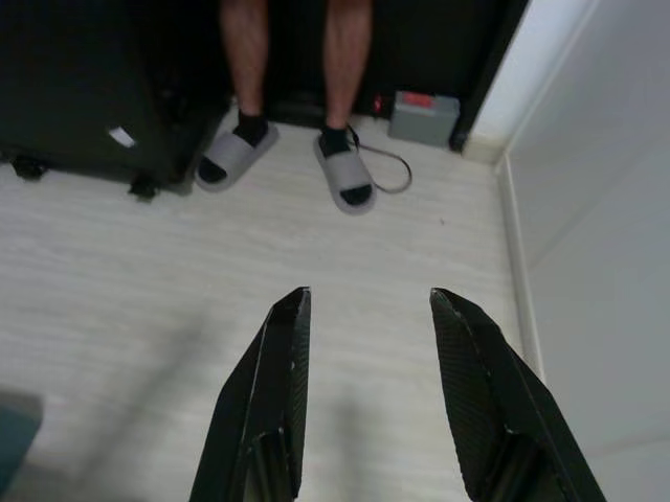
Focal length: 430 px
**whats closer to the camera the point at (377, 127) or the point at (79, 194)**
point at (79, 194)

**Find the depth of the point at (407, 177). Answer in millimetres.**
1146

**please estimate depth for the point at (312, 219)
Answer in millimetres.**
1036

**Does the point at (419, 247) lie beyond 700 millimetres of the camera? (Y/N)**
Y.

